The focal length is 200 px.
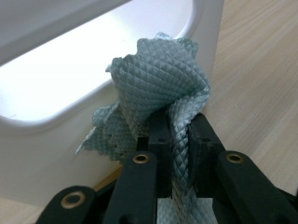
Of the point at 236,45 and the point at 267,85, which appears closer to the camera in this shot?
the point at 267,85

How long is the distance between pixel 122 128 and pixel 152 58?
0.152 feet

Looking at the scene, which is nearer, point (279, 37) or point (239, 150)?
point (239, 150)

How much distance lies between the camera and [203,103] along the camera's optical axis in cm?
10.2

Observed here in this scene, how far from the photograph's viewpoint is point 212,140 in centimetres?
7.6

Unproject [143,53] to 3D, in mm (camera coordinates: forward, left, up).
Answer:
(91, 2, 26)

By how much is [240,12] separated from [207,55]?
9.5 cm

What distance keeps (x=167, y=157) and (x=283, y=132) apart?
0.12 m

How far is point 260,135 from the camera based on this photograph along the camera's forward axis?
0.15m

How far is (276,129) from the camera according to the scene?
15.2 centimetres

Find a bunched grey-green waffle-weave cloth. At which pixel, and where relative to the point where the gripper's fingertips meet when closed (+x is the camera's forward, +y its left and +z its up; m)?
(162,79), offset (-0.019, 0.010, 0.021)

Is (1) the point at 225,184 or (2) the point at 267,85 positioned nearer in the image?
(1) the point at 225,184

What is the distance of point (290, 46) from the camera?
20.1cm

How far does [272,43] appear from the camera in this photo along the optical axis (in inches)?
8.15

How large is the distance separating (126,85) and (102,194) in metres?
0.05

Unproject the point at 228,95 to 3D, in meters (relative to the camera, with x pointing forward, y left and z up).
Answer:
(0.177, -0.071, 0.015)

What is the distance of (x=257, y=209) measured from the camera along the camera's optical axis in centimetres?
4.7

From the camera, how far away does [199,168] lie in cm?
7.6
